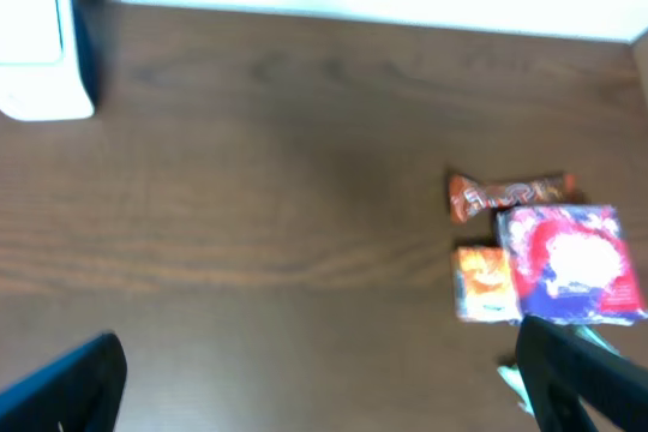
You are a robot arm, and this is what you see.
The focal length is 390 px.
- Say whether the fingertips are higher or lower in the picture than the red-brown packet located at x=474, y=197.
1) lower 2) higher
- 1)
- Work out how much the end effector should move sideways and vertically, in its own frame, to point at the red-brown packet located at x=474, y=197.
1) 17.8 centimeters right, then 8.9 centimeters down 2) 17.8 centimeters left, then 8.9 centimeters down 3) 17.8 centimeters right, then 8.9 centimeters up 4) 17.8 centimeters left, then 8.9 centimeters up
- 1)
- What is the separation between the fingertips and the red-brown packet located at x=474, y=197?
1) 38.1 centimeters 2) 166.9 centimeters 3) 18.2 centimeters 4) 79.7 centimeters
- 1)
